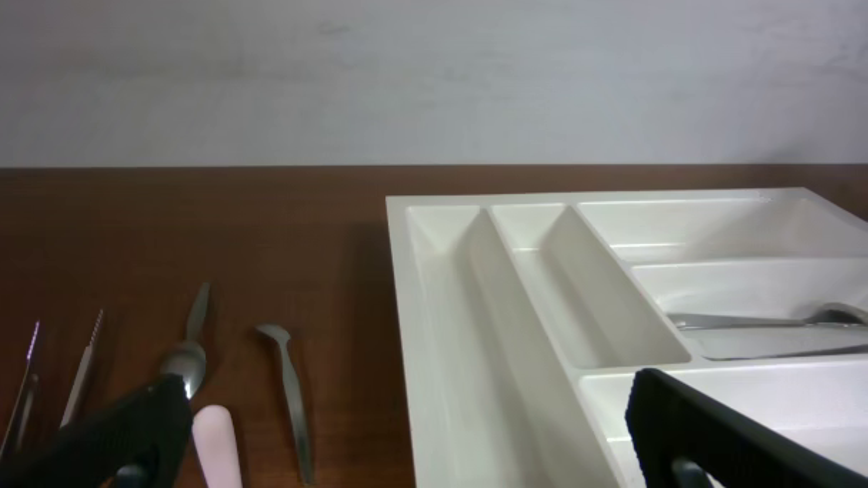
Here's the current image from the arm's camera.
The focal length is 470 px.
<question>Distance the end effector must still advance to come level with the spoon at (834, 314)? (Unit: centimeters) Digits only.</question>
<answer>24</answer>
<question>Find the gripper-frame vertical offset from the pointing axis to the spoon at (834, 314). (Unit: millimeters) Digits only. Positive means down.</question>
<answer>152</answer>
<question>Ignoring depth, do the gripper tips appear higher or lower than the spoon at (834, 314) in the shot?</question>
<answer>lower</answer>
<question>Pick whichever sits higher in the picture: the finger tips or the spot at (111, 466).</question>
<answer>the finger tips</answer>
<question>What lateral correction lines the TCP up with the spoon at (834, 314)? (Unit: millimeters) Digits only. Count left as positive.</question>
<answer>-343</answer>
